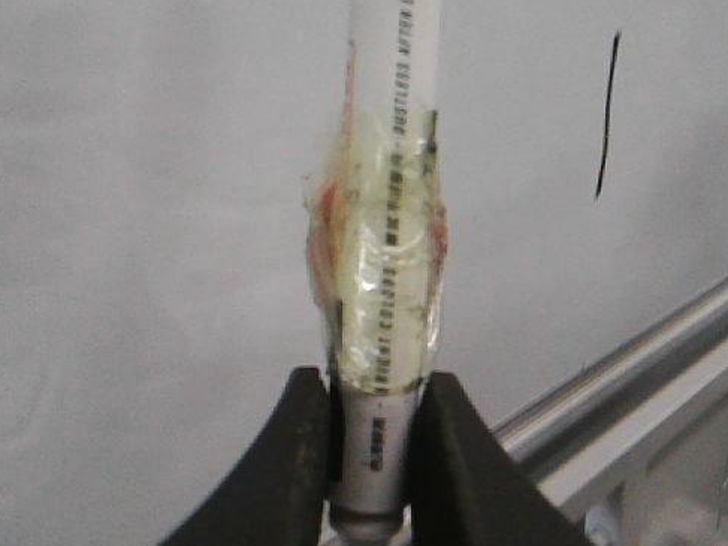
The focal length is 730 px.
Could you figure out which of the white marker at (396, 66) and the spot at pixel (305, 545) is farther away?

the white marker at (396, 66)

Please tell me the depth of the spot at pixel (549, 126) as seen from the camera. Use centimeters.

23.5 cm

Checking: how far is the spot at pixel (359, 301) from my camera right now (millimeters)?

110 mm

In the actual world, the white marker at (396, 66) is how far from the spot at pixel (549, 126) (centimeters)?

14.2 cm

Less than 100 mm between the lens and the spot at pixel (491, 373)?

no

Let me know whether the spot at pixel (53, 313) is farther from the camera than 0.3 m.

no

